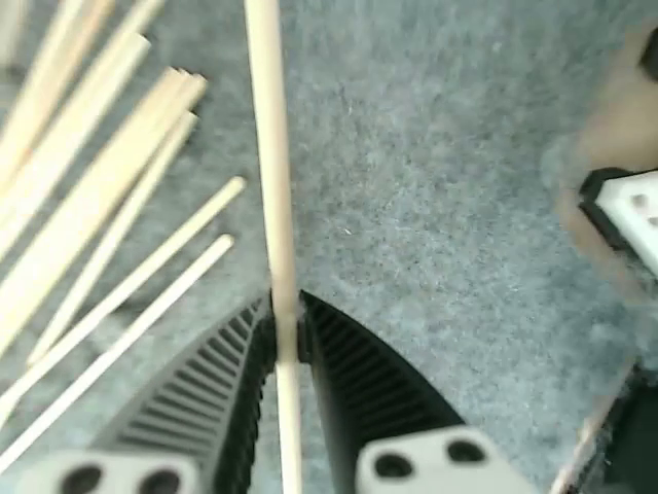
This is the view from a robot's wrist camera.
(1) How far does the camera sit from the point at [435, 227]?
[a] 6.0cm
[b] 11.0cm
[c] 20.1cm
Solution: c
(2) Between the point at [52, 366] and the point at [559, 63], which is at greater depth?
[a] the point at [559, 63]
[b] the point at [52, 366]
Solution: b
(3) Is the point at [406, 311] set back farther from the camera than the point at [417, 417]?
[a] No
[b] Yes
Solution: b
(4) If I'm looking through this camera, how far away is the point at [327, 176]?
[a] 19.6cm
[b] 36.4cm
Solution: a
